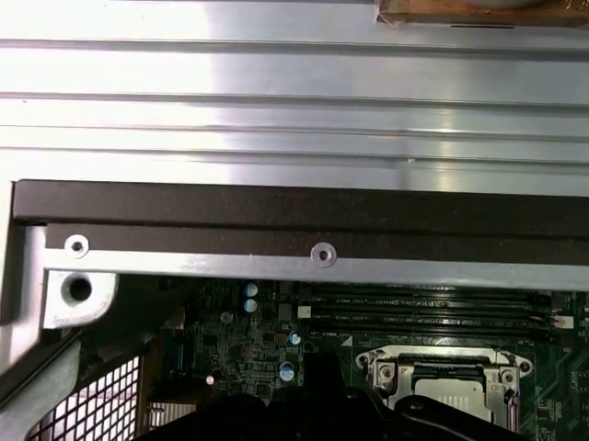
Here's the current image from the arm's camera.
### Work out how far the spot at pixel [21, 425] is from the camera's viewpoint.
8.4 centimetres.

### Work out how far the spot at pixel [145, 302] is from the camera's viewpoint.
12.5 centimetres.

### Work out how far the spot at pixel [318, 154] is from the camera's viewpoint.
25.8 centimetres.

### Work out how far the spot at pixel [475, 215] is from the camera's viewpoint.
7.0 centimetres.

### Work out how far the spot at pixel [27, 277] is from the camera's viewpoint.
7.5 centimetres.

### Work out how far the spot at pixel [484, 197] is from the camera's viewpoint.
6.9 centimetres.

